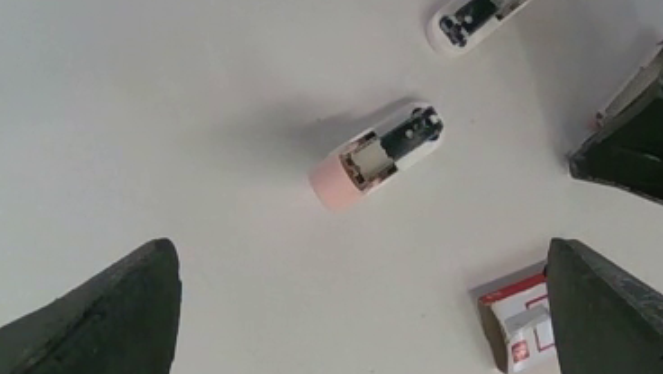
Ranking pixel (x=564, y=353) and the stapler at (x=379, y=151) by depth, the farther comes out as the stapler at (x=379, y=151).
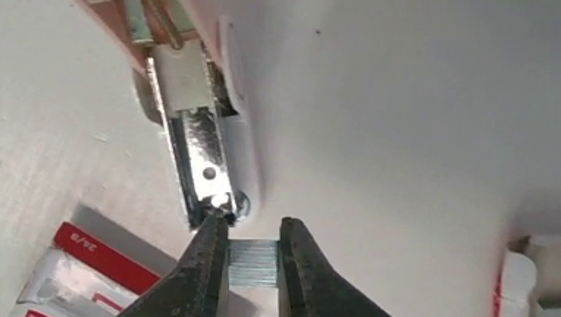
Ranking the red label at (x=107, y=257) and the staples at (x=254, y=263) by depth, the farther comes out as the red label.
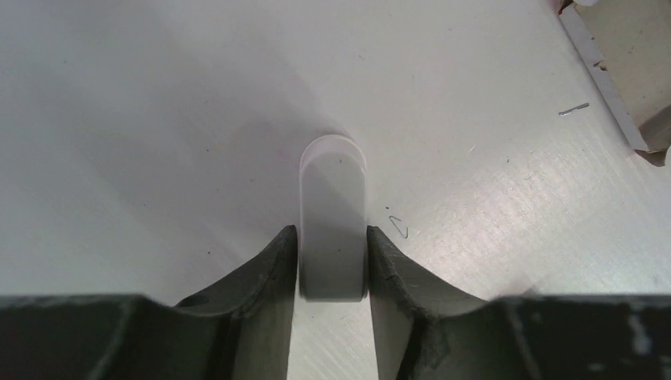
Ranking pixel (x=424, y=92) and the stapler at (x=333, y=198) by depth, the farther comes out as pixel (x=424, y=92).
